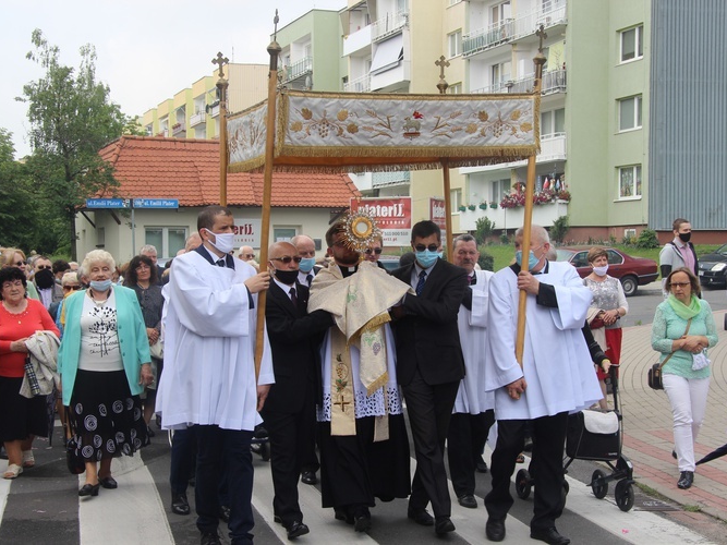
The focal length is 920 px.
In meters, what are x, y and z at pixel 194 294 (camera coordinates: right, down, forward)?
(-1.07, 0.14, 5.80)

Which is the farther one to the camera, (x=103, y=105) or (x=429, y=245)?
(x=103, y=105)

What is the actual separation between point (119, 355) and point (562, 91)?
106 feet

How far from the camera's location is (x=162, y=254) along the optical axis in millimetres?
25763

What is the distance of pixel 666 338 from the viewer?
26.2ft

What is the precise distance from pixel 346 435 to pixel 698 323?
3.50 m

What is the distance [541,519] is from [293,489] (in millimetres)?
1705

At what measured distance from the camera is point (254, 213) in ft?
85.3

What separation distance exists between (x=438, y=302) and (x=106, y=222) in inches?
853

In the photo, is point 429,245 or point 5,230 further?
point 5,230

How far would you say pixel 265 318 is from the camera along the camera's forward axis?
6.33 meters

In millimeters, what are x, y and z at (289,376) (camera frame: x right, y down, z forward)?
(-516, 725, 6403)

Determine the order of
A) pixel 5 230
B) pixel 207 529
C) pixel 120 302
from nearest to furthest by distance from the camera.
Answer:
1. pixel 207 529
2. pixel 120 302
3. pixel 5 230

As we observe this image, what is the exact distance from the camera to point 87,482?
7565 mm

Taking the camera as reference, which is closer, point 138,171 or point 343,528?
point 343,528

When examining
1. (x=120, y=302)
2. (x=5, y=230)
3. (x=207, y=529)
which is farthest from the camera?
(x=5, y=230)

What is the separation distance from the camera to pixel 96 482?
24.8 feet

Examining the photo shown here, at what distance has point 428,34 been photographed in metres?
47.3

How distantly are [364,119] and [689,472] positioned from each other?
158 inches

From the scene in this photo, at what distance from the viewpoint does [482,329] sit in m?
7.56

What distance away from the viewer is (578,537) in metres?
6.39

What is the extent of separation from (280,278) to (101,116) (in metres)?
24.0

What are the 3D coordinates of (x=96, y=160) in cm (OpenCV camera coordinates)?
(-719, -301, 2478)
